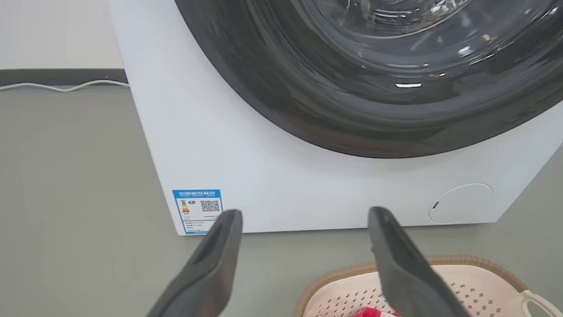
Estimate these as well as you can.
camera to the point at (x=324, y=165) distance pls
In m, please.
0.425 meters
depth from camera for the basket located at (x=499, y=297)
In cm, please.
35.3 centimeters
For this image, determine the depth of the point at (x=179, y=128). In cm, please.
38.0 centimeters
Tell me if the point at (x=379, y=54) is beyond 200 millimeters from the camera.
Yep
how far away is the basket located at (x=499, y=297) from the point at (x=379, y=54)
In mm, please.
328 millimeters
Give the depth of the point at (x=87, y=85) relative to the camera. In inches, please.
35.7 inches
